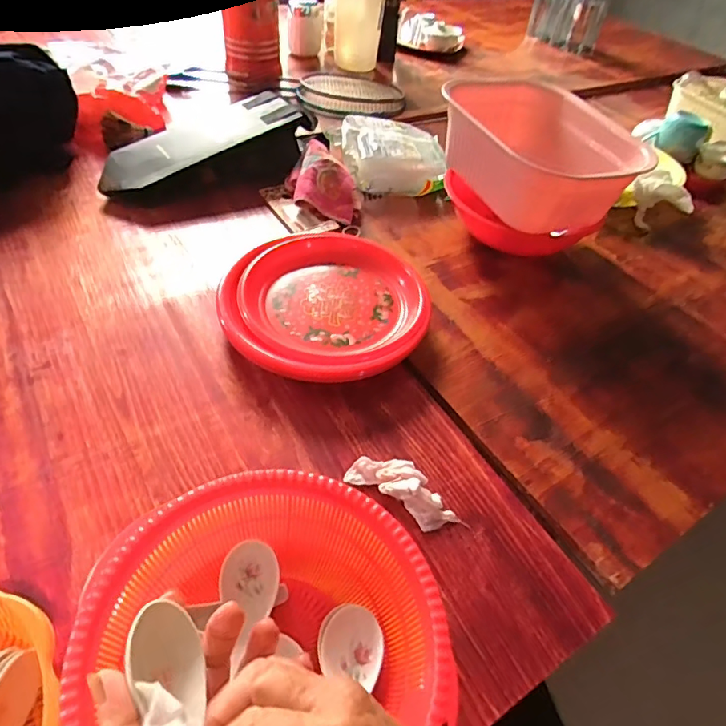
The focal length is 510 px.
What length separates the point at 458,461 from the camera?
1.784 ft

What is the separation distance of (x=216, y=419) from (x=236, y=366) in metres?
0.076

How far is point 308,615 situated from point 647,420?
46.2 cm

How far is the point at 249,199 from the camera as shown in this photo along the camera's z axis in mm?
832

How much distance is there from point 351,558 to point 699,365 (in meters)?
0.519

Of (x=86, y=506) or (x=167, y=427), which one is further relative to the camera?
(x=167, y=427)

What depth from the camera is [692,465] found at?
1.947 ft

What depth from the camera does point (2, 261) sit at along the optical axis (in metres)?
0.685

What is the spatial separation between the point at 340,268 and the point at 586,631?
49.8 centimetres

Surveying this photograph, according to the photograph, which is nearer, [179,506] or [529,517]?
[179,506]

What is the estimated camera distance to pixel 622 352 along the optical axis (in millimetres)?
639

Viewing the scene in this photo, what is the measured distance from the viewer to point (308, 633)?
1.319ft

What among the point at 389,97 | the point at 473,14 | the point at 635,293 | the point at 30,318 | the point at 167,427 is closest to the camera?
the point at 167,427

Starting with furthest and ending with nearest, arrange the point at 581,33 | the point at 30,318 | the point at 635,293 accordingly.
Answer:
the point at 581,33, the point at 635,293, the point at 30,318

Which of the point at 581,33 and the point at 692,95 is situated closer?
the point at 692,95

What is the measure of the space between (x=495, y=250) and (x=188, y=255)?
1.514 ft

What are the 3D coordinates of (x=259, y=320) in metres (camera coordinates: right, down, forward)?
(-0.125, -0.051, 0.616)

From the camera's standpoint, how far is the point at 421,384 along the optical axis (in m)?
0.612

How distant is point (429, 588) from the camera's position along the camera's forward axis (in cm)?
36.4

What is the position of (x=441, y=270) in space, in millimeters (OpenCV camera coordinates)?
(118, -139, 766)

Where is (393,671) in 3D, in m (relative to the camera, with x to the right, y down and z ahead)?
(0.023, 0.229, 0.380)

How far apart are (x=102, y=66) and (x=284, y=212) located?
0.468 meters

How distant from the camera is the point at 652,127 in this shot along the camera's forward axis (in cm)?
101.2
